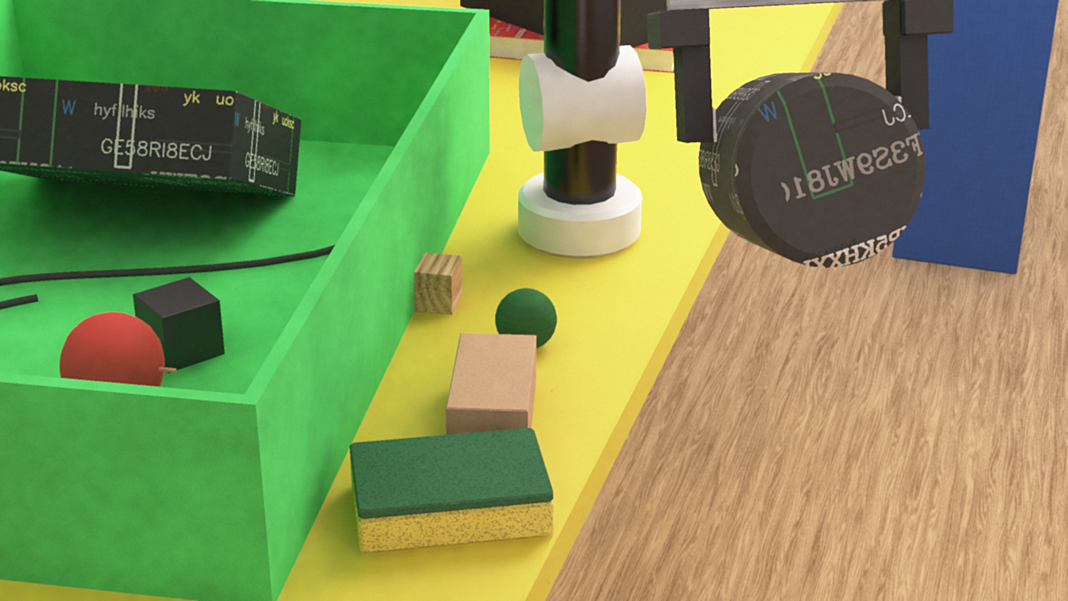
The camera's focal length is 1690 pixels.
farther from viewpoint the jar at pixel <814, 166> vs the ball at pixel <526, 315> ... The ball.
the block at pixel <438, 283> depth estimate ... 112 cm.
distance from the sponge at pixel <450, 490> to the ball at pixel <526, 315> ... 19 cm.
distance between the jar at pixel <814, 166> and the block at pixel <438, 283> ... 40 cm.
